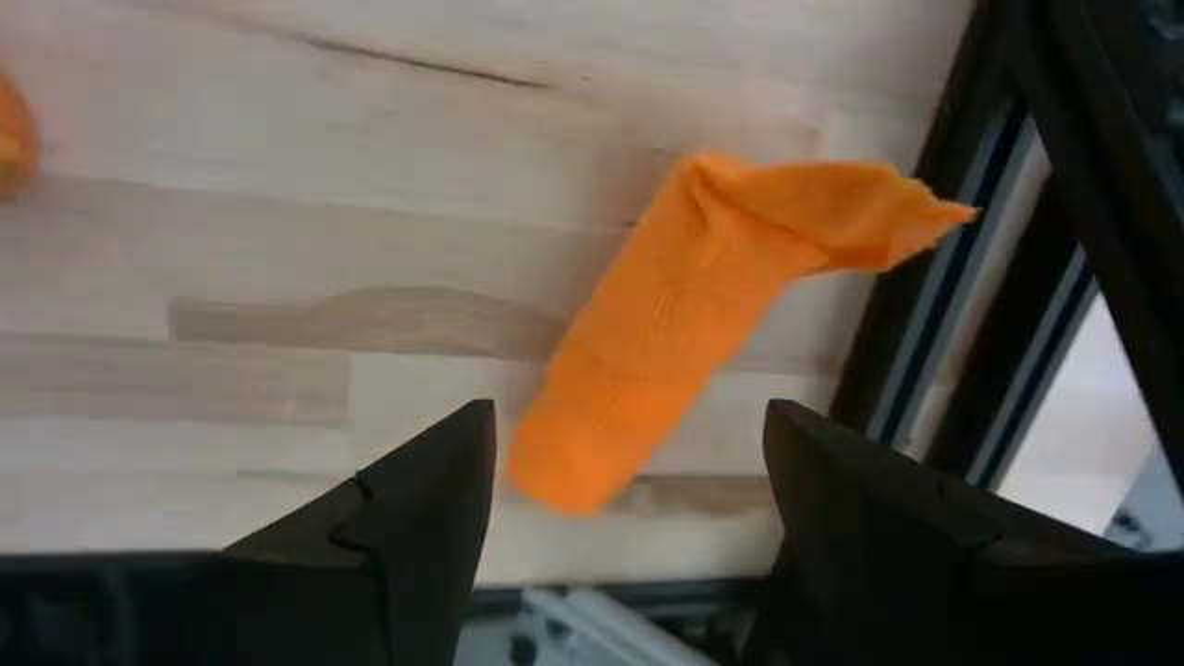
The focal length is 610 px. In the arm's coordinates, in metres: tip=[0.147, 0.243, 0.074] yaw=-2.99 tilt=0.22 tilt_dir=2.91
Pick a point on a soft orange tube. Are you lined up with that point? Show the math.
Soft orange tube: pixel (696, 306)
Spot straight below the gripper: (564, 269)
Error right in the image: about 0.036 m
Error up in the image: about -0.005 m
Image right, in the arm's axes = (cos(yaw), sin(yaw)) = (cos(-2.99), sin(-2.99)) = (-0.989, -0.151)
Image up, in the arm's axes = (-sin(yaw), cos(yaw)) = (0.151, -0.989)
Move = error right * image right + error up * image up = 0.036 * (-0.989, -0.151) + (-0.005) * (0.151, -0.989) = (-0.036, 0.000) m
Target = tip + move = (0.147, 0.243) + (-0.036, 0.000) = (0.111, 0.243) m
Length of the move = sqrt((-0.036)^2 + 0.000^2) = 0.036 m
Lined up (within 0.02 m)? 0.036 >= 0.02, so no
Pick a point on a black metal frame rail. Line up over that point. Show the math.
Black metal frame rail: pixel (1011, 330)
Spot straight below the gripper: (564, 269)
Error right in the image: about 0.176 m
Error up in the image: about -0.035 m
Image right, in the arm's axes = (cos(yaw), sin(yaw)) = (cos(-2.99), sin(-2.99)) = (-0.989, -0.151)
Image up, in the arm's axes = (-sin(yaw), cos(yaw)) = (0.151, -0.989)
Move = error right * image right + error up * image up = 0.176 * (-0.989, -0.151) + (-0.035) * (0.151, -0.989) = (-0.179, 0.008) m
Target = tip + move = (0.147, 0.243) + (-0.179, 0.008) = (-0.032, 0.251) m
Length of the move = sqrt((-0.179)^2 + 0.008^2) = 0.179 m
Lined up before moving (within 0.02 m)? 0.179 >= 0.02, so no
